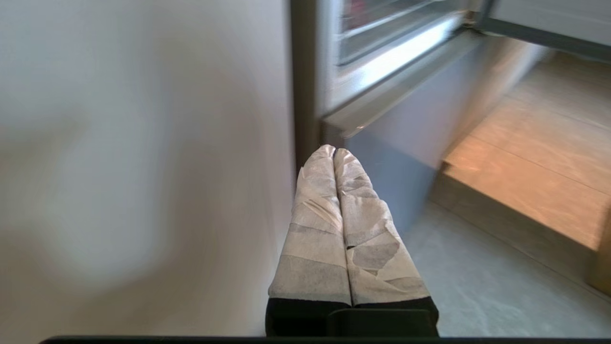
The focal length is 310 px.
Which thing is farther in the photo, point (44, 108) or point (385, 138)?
point (385, 138)

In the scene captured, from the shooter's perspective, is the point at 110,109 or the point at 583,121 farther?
the point at 583,121

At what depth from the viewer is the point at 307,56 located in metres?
0.44

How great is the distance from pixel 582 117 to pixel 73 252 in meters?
2.44

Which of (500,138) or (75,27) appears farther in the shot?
(500,138)

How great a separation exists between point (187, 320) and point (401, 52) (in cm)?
64.2

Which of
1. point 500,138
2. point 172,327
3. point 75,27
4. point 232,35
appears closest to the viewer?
point 75,27

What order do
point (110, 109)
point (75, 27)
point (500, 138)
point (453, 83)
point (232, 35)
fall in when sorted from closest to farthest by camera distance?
point (75, 27) → point (110, 109) → point (232, 35) → point (453, 83) → point (500, 138)

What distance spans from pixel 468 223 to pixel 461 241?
0.348 ft

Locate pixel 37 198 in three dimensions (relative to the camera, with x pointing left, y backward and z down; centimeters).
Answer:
(23.0, -27.3, 2.2)

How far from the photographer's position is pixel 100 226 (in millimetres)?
331

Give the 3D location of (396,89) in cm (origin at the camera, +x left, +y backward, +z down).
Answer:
(-17.3, -58.0, -15.8)

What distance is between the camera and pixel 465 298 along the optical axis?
3.575 feet

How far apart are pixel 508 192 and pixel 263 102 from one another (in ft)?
4.71

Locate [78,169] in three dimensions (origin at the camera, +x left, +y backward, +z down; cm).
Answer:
(20.5, -28.6, -0.4)

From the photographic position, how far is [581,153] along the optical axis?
5.296 feet

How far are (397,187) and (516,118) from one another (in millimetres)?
1468

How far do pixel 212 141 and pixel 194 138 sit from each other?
2.7cm

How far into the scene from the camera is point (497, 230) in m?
1.29

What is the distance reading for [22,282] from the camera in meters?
0.30

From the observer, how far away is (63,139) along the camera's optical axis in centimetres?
26.4

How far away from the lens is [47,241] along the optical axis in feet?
0.98

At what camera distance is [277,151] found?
19.63 inches
